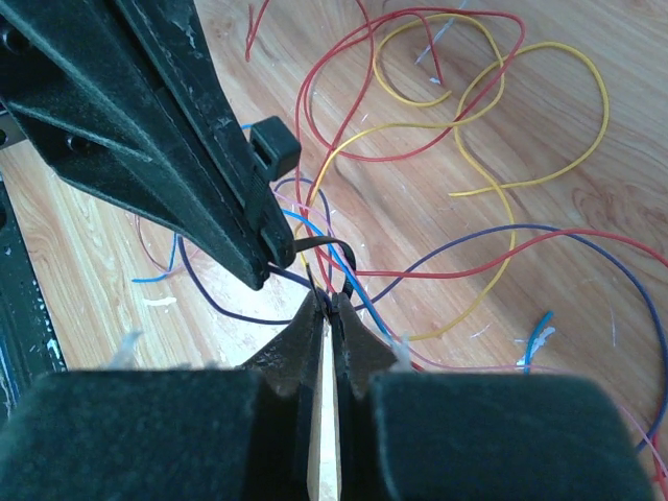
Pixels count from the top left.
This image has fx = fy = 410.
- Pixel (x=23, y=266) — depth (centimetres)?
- The depth is 38.0 cm.
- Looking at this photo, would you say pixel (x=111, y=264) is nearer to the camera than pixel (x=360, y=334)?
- no
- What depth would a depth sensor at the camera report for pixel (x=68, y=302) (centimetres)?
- 34.3 cm from the camera.
